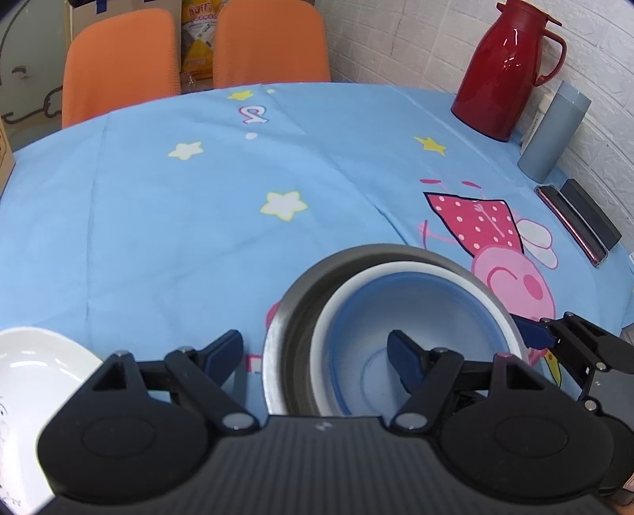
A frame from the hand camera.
Which lies at the greater depth: the spot at pixel (163,315) or the spot at pixel (472,116)? the spot at pixel (472,116)
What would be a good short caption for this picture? A black gripper reaches over a dining table laid with a cheerful cartoon tablecloth.
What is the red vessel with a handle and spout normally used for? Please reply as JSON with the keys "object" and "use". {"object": "red jug", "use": "holding and pouring drinks"}
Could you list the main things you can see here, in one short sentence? There are nested bowls, a white plate, a red jug, a grey cylindrical container, a dark phone-like object, two orange chairs and a black gripper around a table with a blue patterned cloth.
